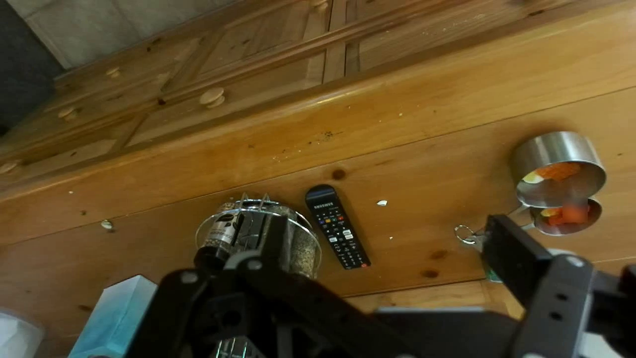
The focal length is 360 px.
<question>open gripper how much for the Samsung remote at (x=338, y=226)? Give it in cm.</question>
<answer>4.3 cm</answer>
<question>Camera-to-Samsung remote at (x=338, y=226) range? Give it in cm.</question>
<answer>49.4 cm</answer>
